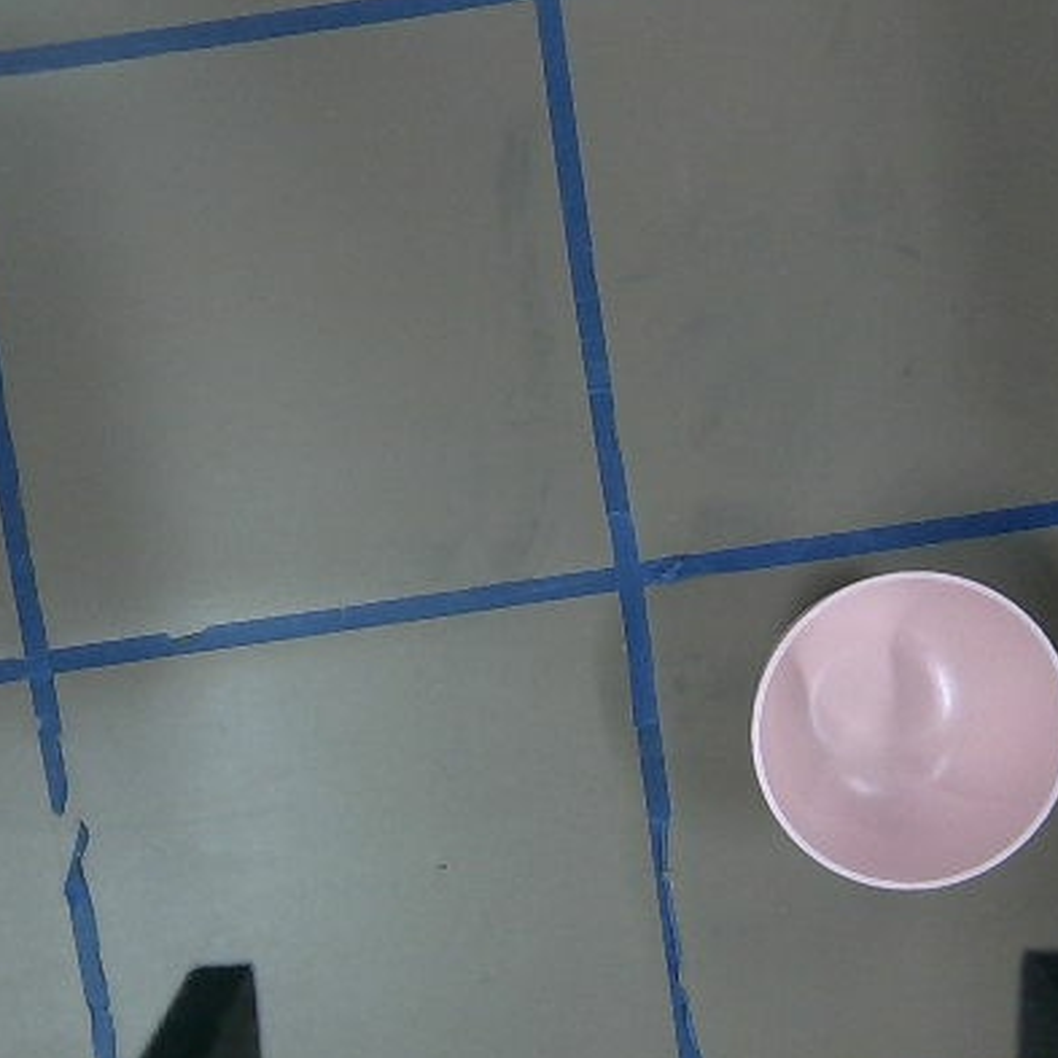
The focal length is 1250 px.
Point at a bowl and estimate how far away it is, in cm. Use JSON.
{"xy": [911, 730], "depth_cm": 51.3}
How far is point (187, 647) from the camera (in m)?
0.507
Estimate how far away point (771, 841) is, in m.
0.517
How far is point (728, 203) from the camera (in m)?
0.496
